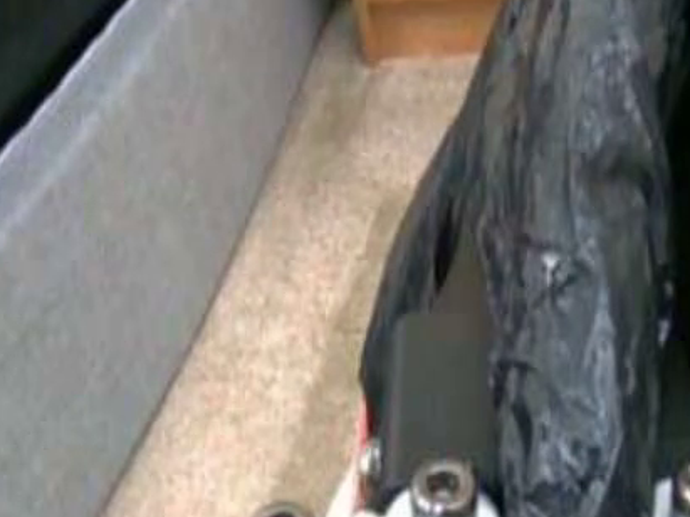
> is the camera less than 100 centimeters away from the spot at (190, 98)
Yes
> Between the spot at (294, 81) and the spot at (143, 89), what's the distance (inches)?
11.8
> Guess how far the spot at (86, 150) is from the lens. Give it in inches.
23.6
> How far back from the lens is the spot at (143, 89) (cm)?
65.6
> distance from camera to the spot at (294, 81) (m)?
0.936
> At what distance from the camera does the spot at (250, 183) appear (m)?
0.816
